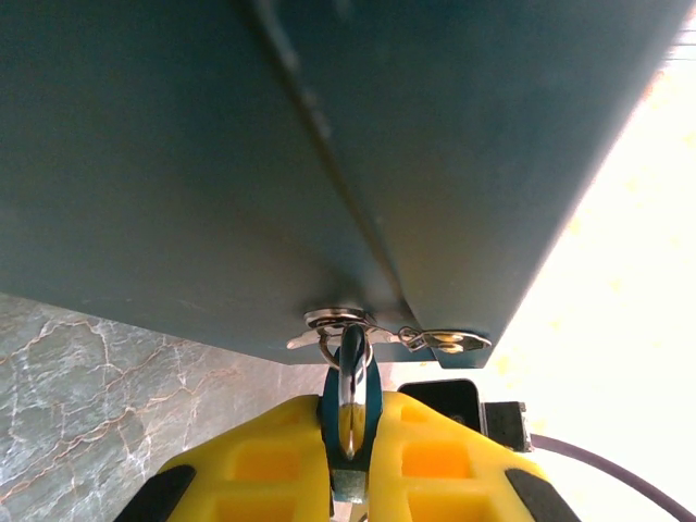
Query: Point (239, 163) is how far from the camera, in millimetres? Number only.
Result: 44
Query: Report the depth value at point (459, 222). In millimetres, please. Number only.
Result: 53
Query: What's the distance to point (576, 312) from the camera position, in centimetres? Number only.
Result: 58.9
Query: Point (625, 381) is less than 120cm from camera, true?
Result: yes
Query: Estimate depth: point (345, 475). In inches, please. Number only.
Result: 2.9
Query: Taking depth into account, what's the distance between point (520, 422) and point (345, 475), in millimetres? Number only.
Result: 161
